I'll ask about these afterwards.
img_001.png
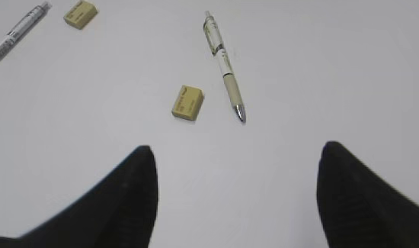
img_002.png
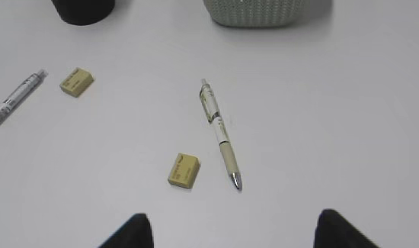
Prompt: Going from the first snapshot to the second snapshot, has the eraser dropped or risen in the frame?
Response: Dropped

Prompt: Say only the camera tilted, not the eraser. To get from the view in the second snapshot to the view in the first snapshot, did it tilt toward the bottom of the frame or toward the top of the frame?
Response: Toward the bottom of the frame

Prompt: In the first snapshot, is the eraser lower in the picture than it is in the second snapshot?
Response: No

